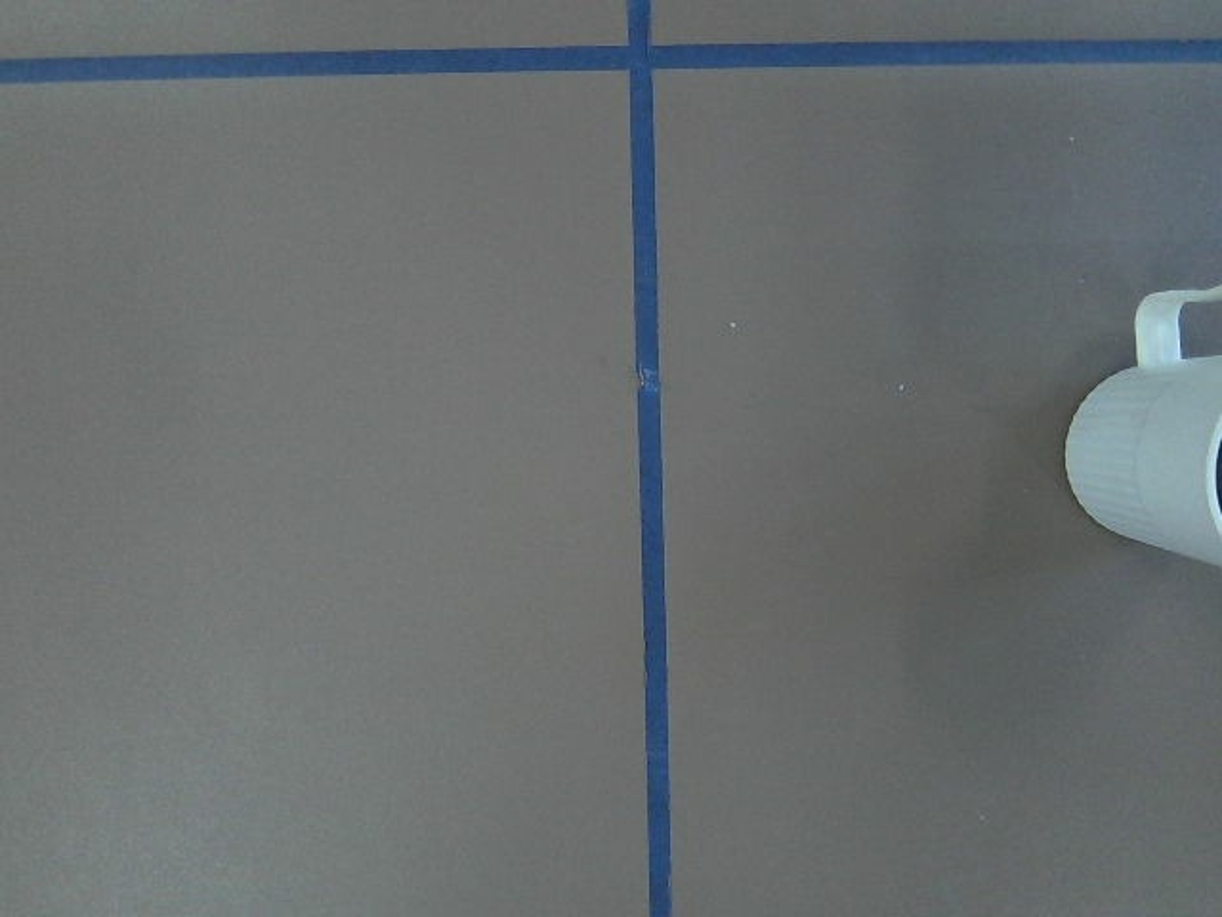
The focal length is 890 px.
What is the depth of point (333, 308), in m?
0.38
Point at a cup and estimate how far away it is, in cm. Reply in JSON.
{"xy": [1142, 438], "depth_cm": 33.6}
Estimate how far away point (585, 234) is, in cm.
37.7
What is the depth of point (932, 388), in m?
0.39
